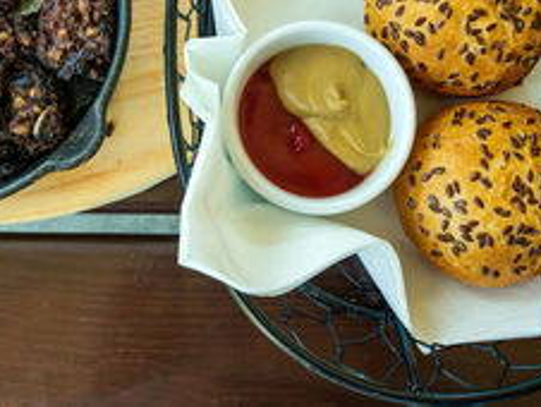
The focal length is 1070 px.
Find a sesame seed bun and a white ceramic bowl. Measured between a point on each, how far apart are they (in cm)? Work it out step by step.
Sesame seed bun: at (460, 3), depth ≈ 42.1 cm
White ceramic bowl: at (379, 70), depth ≈ 42.8 cm
Gap in the image plane ≈ 4.1 cm
Depth gap = 42.8 - 42.1 = 0.7 cm
Straight-line distance = √(gap in the image plane² + depth gap²) = √(4.1² + 0.7²) = 4.2 cm
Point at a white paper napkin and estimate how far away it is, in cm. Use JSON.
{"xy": [286, 238], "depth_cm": 42.2}
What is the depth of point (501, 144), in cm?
41.6
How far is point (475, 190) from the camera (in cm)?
41.4
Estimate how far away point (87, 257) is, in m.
0.515
